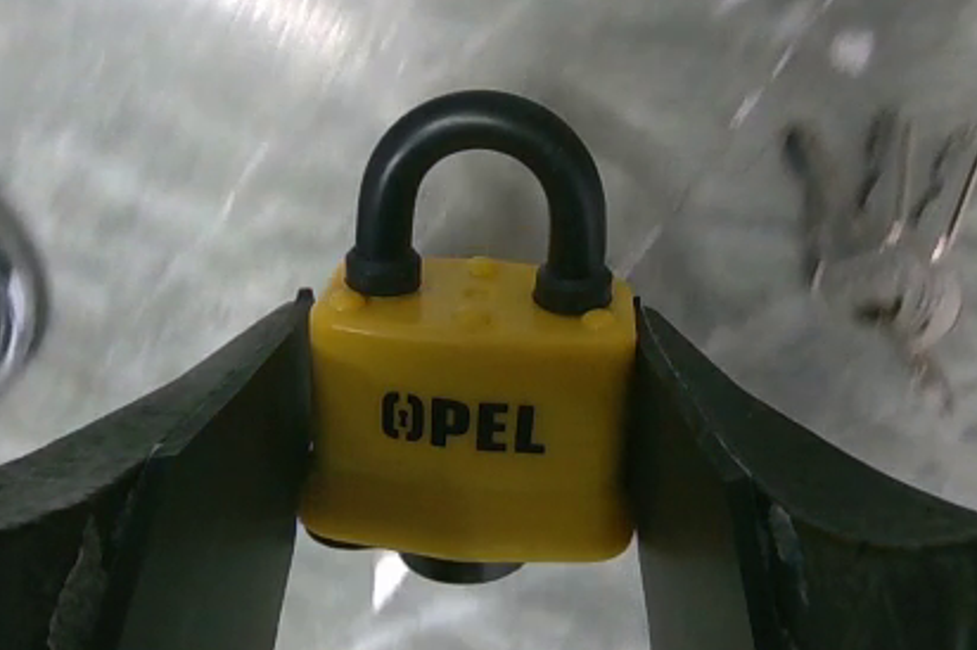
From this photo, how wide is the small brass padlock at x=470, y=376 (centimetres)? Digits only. 4.3
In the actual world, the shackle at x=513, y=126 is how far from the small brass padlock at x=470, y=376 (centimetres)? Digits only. 3.3
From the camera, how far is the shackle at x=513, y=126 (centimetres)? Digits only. 12.0
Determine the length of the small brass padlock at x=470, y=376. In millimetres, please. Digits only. 64
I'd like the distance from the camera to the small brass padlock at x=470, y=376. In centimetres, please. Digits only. 12.2
